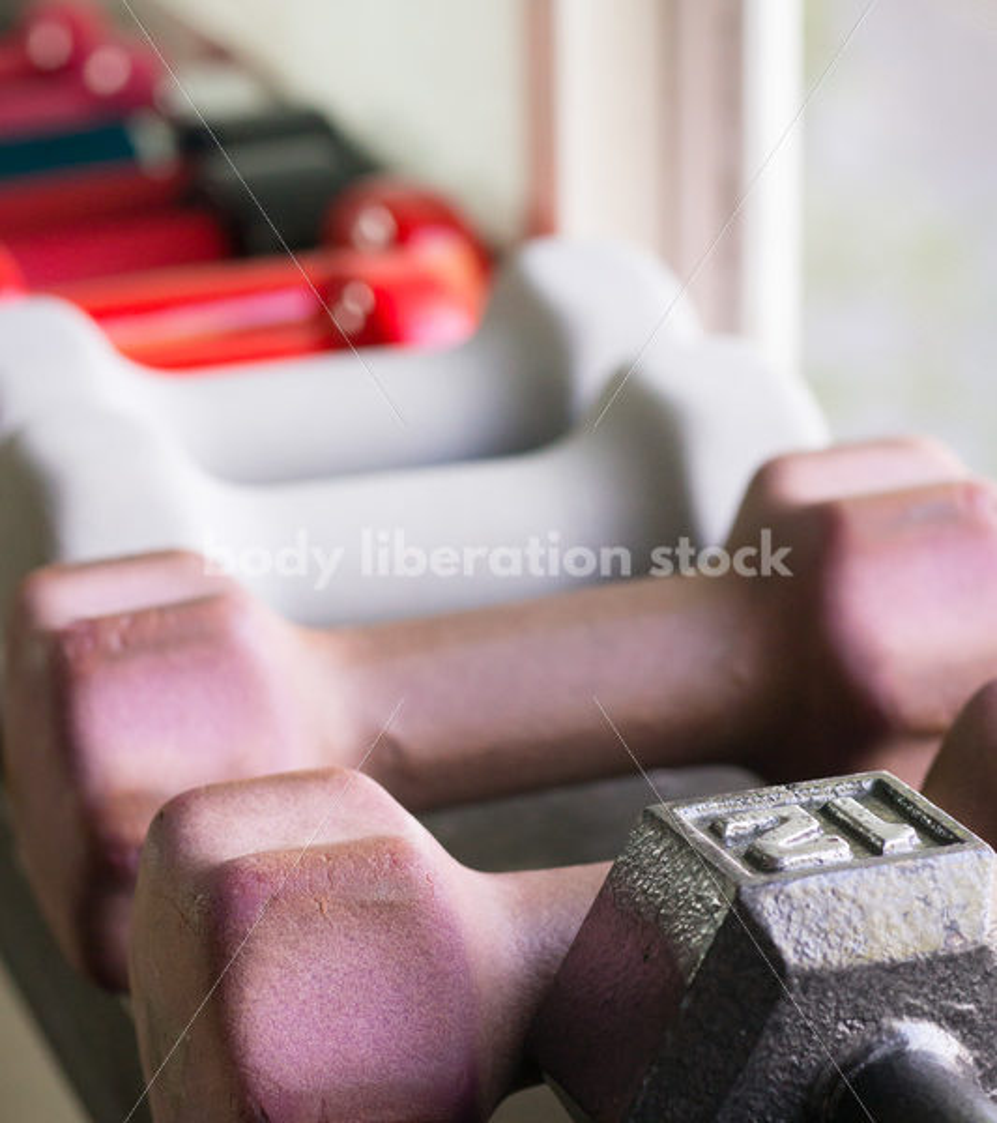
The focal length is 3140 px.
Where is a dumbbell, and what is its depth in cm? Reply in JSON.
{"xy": [498, 674], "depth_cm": 57.5}
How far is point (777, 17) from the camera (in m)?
0.857
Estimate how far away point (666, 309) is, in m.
0.694
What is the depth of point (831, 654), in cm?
56.8
